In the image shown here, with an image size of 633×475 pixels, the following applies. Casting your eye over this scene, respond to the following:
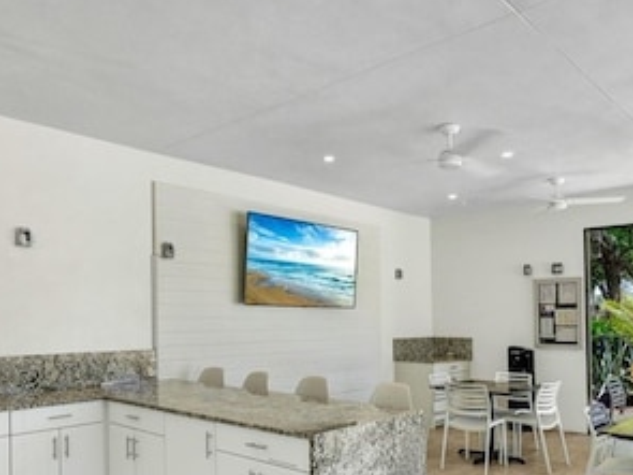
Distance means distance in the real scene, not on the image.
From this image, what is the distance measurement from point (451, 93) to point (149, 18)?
75.5 inches

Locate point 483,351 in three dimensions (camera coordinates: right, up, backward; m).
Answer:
(2.31, -1.59, -7.57)

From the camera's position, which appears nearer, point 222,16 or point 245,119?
point 222,16

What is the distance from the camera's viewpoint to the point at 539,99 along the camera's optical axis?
395cm

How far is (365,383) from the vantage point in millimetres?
6900

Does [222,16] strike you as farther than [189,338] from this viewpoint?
No

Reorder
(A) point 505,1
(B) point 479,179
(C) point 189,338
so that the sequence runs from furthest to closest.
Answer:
(B) point 479,179
(C) point 189,338
(A) point 505,1

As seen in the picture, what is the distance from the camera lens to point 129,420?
147 inches

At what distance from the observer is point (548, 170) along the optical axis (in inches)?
226

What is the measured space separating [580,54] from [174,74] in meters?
2.34

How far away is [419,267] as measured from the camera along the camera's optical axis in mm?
8079

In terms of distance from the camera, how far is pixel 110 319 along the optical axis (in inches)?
183

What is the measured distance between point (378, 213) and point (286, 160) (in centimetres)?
243

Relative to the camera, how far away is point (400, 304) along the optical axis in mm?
7667

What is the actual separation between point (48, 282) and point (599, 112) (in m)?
4.26

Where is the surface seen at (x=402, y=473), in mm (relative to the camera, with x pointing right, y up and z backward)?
(483, -1325, -2988)

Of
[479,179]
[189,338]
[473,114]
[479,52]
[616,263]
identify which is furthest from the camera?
[616,263]

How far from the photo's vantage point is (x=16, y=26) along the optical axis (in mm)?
3052

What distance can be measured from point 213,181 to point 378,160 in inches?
62.6

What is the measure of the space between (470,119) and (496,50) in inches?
41.9

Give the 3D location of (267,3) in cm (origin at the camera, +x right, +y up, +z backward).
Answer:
(-23, 106, -283)

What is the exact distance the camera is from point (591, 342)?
6.80 m

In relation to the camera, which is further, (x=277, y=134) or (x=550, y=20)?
(x=277, y=134)
